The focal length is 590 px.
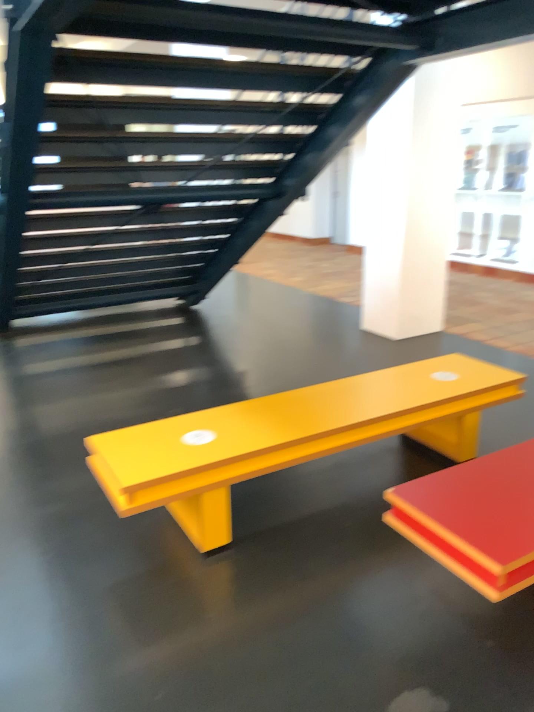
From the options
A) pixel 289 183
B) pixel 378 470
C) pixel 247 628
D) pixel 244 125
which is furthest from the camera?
pixel 289 183

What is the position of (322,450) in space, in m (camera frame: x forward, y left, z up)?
(2.59, -0.25, -0.45)

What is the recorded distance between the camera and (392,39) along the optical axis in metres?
3.04

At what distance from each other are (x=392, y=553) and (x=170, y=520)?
1012 millimetres

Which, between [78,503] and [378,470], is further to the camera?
[378,470]

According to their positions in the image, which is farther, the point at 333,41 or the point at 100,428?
the point at 100,428

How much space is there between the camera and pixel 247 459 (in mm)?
2451

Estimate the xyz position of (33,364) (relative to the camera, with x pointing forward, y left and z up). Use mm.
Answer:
(4867, 1923, -134)

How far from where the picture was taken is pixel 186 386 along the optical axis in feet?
14.5

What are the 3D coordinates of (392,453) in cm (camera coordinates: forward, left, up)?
(335, -72, -60)

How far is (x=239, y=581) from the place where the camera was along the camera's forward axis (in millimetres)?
2332

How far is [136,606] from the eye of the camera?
2197 mm

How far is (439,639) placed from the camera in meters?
2.02

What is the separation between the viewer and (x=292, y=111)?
3.90m

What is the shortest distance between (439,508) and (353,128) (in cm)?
272

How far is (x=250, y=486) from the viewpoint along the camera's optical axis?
290cm

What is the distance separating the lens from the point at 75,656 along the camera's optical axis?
6.48 feet

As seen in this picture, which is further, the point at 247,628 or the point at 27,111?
the point at 27,111

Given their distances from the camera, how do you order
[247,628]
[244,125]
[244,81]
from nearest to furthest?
[247,628] → [244,81] → [244,125]

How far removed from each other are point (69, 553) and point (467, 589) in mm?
1630

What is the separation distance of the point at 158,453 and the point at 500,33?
2.56 meters

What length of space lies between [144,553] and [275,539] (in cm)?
57

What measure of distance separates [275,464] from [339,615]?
0.64 meters
